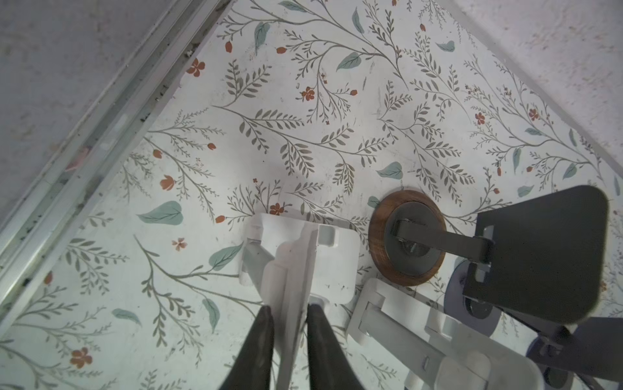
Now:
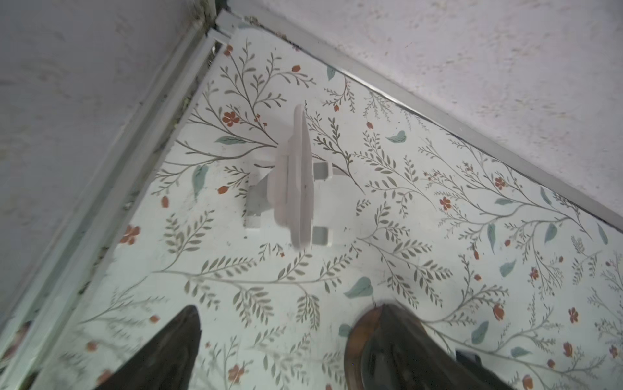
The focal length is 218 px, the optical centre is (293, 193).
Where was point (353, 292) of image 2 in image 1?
[385, 172]
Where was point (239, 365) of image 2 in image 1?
[280, 204]
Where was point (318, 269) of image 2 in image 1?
[357, 144]
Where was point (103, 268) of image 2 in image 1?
[170, 91]
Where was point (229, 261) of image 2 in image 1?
[280, 115]
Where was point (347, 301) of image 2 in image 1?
[378, 178]
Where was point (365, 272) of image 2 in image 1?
[398, 158]
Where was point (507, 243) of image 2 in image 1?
[529, 169]
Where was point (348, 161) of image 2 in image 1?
[398, 55]
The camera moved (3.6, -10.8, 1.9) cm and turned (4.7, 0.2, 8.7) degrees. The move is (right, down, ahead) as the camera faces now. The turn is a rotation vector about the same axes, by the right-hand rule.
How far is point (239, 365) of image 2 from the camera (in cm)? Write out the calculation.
In image 1: (280, 204)
Lens distortion: small, but non-square pixels can throw off triangulation
Depth ≈ 18.5 cm
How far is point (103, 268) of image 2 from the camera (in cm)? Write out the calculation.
In image 1: (170, 91)
Lens distortion: small, but non-square pixels can throw off triangulation
Depth ≈ 17.7 cm
